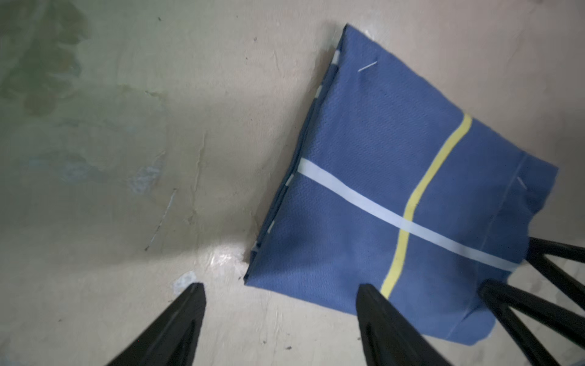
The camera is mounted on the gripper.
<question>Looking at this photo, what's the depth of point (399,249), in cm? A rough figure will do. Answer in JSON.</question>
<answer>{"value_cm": 16}</answer>
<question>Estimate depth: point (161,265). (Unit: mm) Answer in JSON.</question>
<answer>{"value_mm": 130}</answer>
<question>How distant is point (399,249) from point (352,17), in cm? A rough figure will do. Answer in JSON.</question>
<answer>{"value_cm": 16}</answer>
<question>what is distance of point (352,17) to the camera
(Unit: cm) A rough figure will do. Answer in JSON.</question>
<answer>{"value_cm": 13}</answer>
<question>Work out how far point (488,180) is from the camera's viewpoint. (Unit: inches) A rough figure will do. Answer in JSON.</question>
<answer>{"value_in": 7}</answer>
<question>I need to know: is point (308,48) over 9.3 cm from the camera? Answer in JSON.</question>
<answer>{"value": true}</answer>
